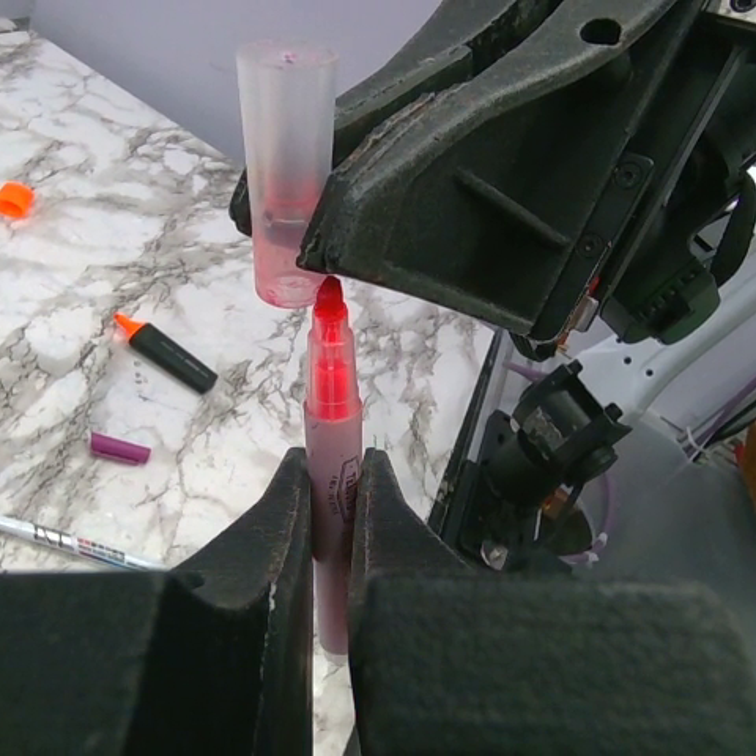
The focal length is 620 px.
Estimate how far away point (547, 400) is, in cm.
50.5
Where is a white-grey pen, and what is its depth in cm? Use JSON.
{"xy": [27, 531], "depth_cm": 36.9}
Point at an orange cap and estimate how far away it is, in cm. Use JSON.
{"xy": [13, 200], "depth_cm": 54.2}
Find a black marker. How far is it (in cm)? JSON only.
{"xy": [147, 339], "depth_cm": 50.4}
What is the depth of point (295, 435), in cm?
52.9
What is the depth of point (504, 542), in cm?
54.6
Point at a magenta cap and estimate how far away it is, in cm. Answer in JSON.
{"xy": [107, 448], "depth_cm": 43.0}
